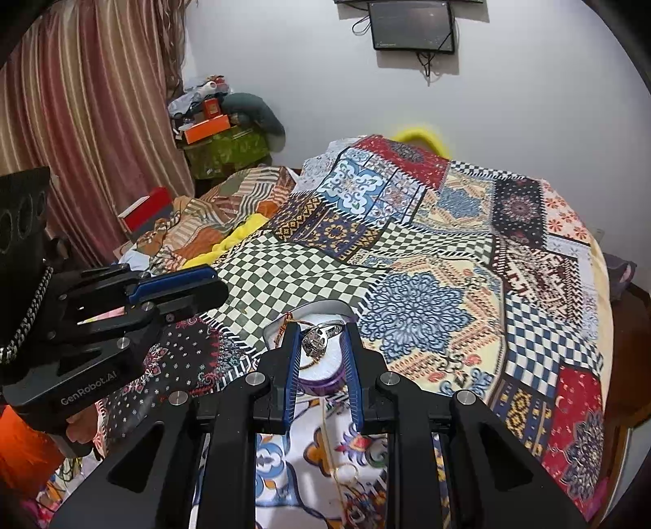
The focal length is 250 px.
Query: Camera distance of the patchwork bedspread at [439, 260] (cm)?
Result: 33.2
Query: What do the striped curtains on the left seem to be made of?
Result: Fabric
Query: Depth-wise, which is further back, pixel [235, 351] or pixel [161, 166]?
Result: pixel [161, 166]
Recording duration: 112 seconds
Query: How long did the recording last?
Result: The recording lasted 112 seconds.
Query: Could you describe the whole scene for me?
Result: A black gripper with blue-edged jaws reaches over a bed covered in a colourful patchwork-patterned spread, with a small pale container holding shiny ring-like items between its jaws. Striped curtains hang on the left near a pile of assorted things, and a dark screen-like panel is mounted on the pale wall. Another black mechanical arm and a bit of orange clothing show at the left edge.
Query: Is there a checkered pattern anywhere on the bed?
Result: Yes, there is
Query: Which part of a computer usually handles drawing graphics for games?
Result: The graphics card (GPU)
